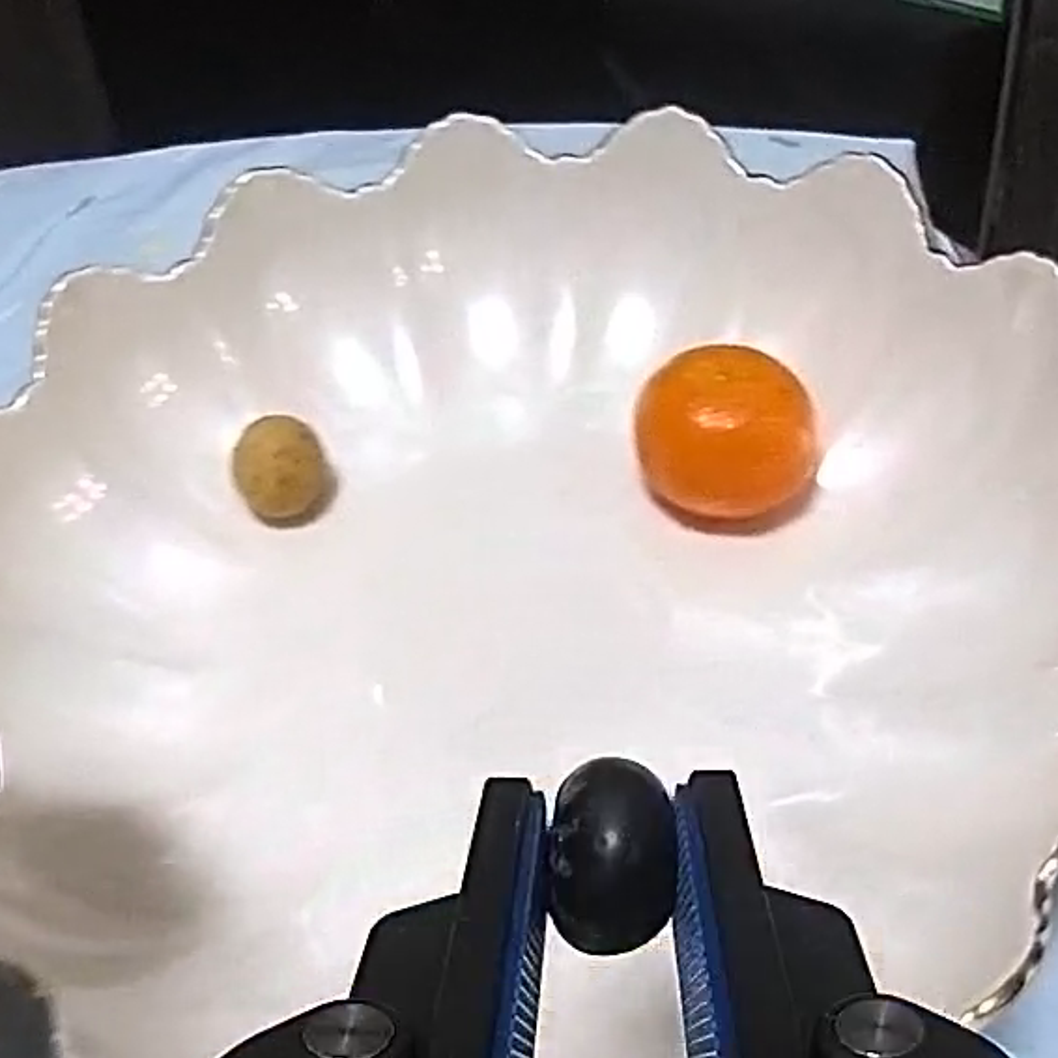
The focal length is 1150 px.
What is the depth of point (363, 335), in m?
0.323
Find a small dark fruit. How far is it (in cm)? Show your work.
Pixel: (612, 851)
Edges: (611, 757), (611, 954)
Size in the image = 954 - 757 = 197 px
Real size: about 2.0 cm
Distance from the camera = focal length * real size / size in the image = 1150 * 2.0 / 197 = 11.7 cm
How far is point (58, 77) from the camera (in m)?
0.706
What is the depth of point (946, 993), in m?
0.152
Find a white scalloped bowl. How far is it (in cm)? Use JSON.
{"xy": [249, 733], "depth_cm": 25.7}
